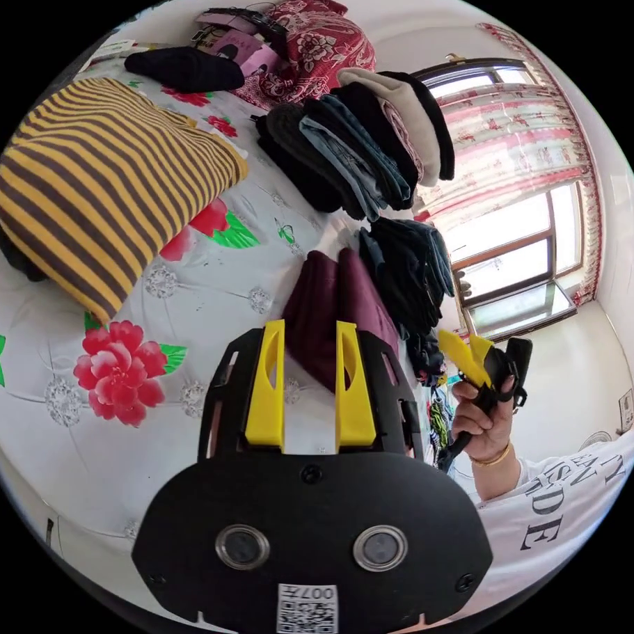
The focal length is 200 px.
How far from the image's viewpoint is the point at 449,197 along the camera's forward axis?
1.075 meters

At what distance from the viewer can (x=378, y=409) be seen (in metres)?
0.069

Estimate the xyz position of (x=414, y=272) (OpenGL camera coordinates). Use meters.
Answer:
(0.252, 0.116, -0.465)

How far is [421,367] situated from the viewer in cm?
64.9

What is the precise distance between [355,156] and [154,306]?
0.397m

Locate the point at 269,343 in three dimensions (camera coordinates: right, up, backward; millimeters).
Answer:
(-24, -13, -97)

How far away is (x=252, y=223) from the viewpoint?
23.3 centimetres

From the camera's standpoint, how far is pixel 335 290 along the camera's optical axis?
0.879 ft

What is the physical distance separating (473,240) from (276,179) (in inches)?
75.64

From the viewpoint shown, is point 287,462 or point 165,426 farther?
point 165,426

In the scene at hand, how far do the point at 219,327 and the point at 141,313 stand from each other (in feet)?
0.226

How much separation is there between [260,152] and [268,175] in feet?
0.250

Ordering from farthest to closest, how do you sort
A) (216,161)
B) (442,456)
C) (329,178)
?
(442,456), (329,178), (216,161)

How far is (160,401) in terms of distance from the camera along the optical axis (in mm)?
104

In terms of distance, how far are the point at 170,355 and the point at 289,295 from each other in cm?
15.9

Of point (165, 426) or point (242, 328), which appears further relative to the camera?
point (242, 328)

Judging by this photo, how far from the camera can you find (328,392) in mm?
259

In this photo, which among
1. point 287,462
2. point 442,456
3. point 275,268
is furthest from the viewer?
point 442,456

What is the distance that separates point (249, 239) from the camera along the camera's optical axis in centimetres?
22.1

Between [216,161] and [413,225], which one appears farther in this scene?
[413,225]

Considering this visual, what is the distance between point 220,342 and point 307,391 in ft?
0.401

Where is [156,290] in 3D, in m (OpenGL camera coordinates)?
(-0.128, 0.022, -0.124)

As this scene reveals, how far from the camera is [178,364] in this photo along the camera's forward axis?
0.408ft
